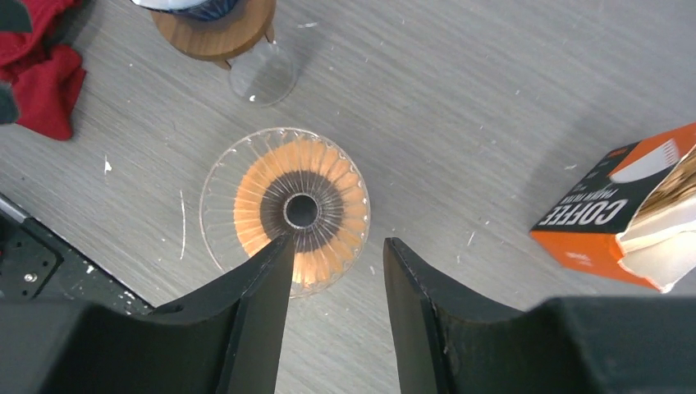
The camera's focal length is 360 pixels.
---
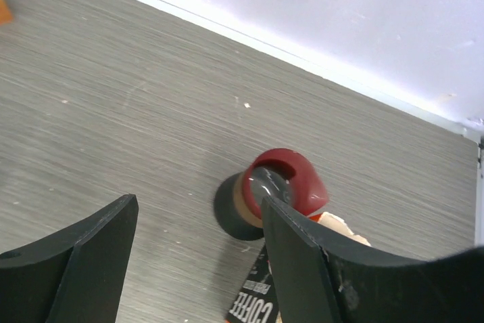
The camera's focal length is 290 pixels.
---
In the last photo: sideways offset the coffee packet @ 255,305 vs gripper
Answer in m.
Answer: Right: 0.05 m
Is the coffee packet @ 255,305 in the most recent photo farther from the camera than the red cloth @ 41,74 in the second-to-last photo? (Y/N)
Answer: N
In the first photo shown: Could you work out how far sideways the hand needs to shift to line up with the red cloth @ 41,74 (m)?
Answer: Left: 0.34 m
